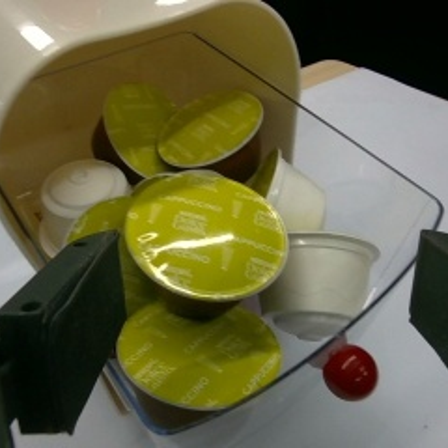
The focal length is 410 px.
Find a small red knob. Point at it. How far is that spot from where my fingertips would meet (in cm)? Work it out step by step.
Where the fingertips would meet: pixel (272, 247), depth ≈ 11.2 cm
Small red knob: pixel (351, 368), depth ≈ 12.4 cm
Ahead = object depth − fingertip depth = 12.4 − 11.2 = 1.2 cm
Right of the fingertips ≈ 2.6 cm
Down from the fingertips ≈ 3.8 cm
Straight-line distance = √(ahead² + right² + down²) = √(1.2² + 2.6² + 3.8²) = 4.8 cm
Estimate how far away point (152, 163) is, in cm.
19.3
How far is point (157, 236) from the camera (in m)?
0.13
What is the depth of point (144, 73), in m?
0.22
